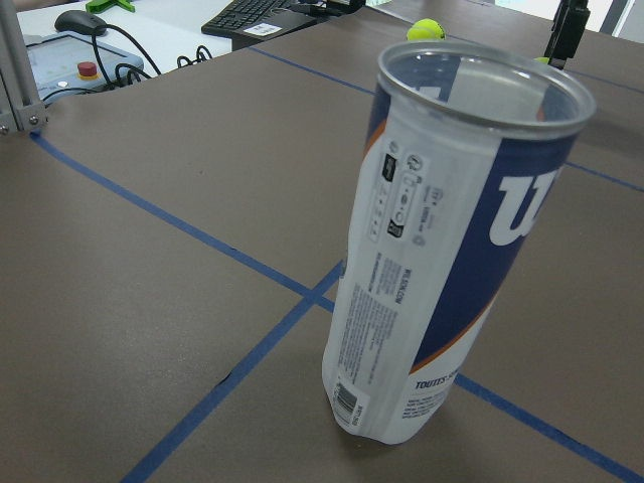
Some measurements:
Input: camera-to-pixel x=103, y=375 minus camera-to-pixel x=430, y=183?
Options: 66mm | 134mm
Output: 134mm
Input: Please report the distance between the lens and pixel x=39, y=225.
Options: 44mm | 188mm | 91mm | 390mm
Output: 390mm
Input: Compute the norm of the vector from pixel x=501, y=189 to pixel x=51, y=274.
Options: 331mm | 579mm
Output: 331mm
Input: How far does the camera sit from pixel x=501, y=189?
Options: 229mm | 154mm
Output: 154mm
